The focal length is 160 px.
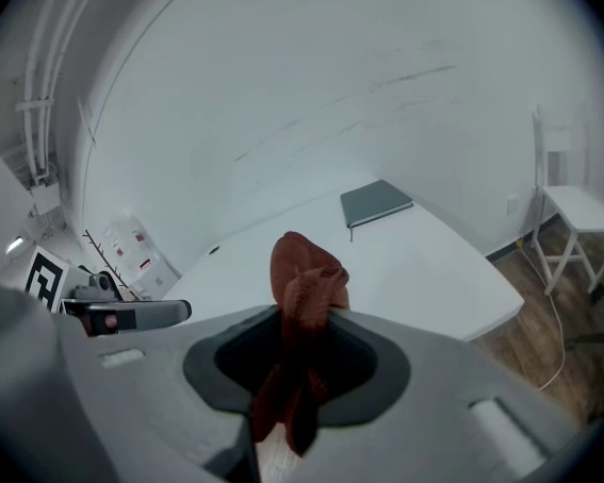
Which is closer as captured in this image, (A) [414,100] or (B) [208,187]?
(A) [414,100]

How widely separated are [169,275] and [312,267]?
159.7 cm

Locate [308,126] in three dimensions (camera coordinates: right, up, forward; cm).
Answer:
(2.9, 44.0, 52.6)

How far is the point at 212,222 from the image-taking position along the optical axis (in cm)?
84.1

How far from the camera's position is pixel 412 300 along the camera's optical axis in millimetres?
177

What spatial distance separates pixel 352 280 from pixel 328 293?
0.174 m

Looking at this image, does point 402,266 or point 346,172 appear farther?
point 346,172

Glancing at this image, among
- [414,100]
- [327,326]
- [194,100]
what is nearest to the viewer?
[327,326]

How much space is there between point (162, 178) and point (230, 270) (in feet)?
2.694

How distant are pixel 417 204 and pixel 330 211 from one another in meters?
0.252

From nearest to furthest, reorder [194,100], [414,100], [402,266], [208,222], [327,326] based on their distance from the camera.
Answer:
[327,326] < [402,266] < [414,100] < [194,100] < [208,222]

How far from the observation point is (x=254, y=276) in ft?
1.304

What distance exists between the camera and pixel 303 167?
0.615 meters

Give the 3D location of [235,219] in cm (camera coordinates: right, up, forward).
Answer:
(-34.9, 11.3, 80.1)

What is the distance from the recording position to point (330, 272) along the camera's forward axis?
11.0 cm

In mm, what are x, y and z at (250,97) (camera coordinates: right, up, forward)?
(-199, 578, 482)

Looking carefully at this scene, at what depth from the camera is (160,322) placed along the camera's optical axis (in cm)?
13.1

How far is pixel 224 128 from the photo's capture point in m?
0.560

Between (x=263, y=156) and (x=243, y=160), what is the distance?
0.099m

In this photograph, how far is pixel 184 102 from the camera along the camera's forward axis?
0.495 meters

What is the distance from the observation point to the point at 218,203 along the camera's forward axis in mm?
767

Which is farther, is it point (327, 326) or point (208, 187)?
point (208, 187)

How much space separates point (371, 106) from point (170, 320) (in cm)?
77.5
